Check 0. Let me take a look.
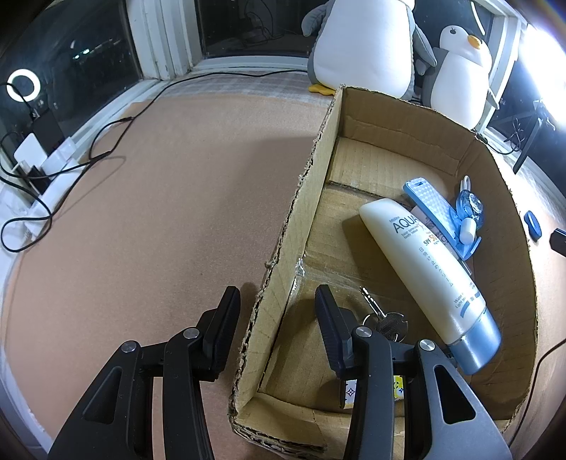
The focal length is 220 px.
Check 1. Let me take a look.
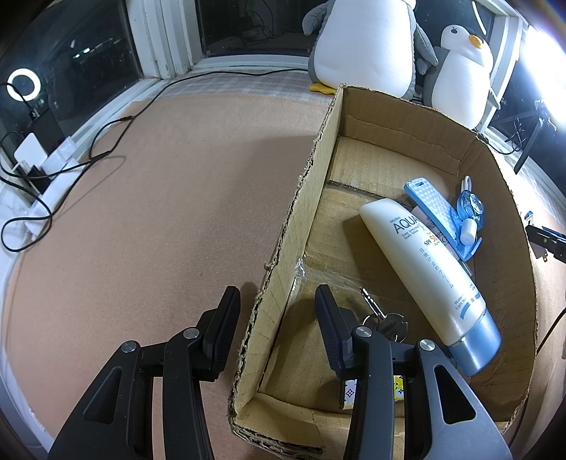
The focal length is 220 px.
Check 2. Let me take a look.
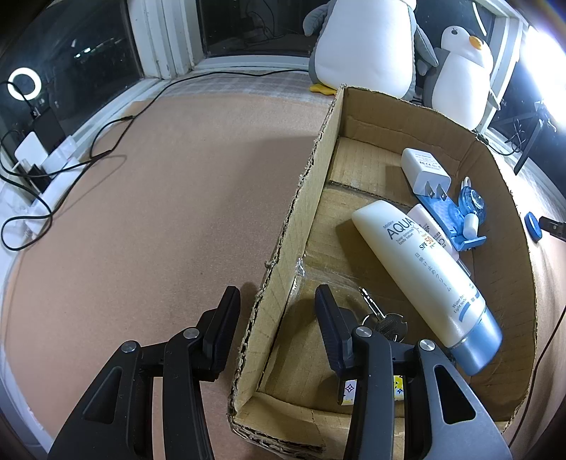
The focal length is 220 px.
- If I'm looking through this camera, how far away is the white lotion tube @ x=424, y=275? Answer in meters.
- ~0.105 meters
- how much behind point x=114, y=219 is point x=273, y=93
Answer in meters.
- ~0.119 meters
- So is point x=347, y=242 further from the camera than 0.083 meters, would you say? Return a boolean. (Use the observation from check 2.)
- true
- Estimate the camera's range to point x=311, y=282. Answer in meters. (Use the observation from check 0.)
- ~0.133 meters
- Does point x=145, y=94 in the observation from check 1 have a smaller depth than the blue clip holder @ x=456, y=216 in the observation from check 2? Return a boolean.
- false
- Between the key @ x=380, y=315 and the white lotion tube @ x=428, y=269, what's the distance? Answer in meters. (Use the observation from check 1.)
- ~0.040 meters
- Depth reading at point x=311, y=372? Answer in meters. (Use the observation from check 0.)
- ~0.104 meters
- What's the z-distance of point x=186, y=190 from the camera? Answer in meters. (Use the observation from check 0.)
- ~0.179 meters
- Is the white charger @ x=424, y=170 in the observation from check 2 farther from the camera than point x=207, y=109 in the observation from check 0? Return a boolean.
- false
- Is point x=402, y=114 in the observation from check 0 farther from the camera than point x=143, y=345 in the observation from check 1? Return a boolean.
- true
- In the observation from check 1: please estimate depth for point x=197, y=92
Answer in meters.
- ~0.301 meters
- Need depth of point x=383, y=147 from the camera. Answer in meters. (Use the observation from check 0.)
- ~0.202 meters
